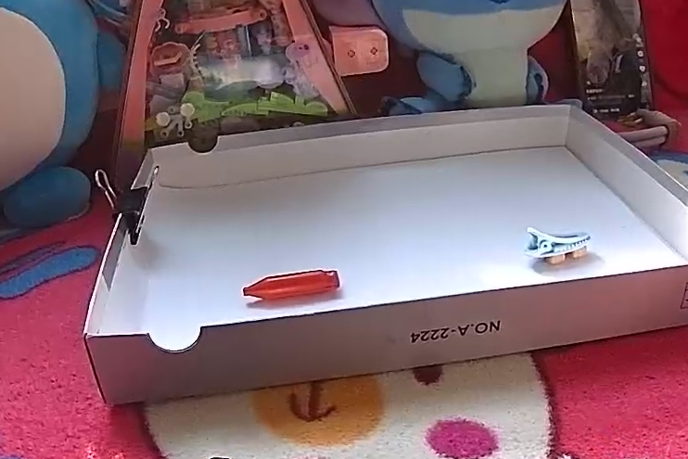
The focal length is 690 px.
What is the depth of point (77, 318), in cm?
31.3
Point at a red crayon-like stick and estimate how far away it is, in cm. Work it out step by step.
Pixel: (305, 283)
Endpoints: (243, 291), (338, 279)
Size in the image = √((338 − 243)² + (291 − 279)²) = 96 px
Actual size ≈ 4.6 cm
Depth = focal length × actual size / size in the image = 690 × 4.6 / 96 = 33.1 cm
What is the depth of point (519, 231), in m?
0.386
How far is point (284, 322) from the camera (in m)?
0.258
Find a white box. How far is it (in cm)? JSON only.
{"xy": [418, 211], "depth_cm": 40.7}
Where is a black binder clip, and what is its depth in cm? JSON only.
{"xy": [130, 203], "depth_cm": 34.6}
